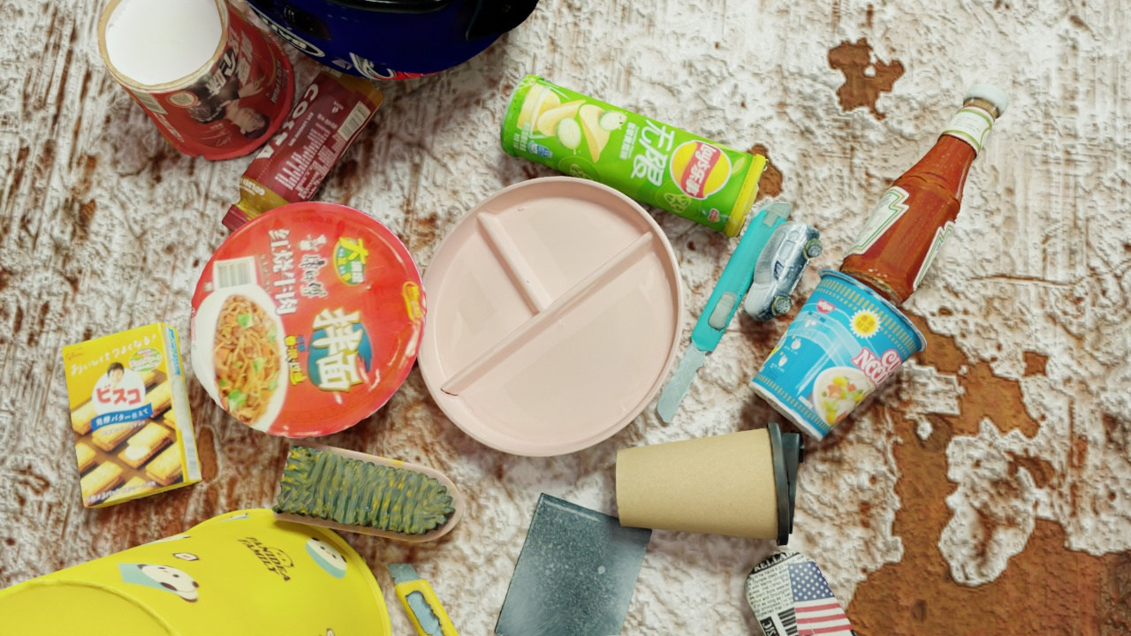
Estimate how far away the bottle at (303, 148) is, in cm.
70.5
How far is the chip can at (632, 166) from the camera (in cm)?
68.3
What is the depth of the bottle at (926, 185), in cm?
67.2
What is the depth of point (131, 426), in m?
0.667
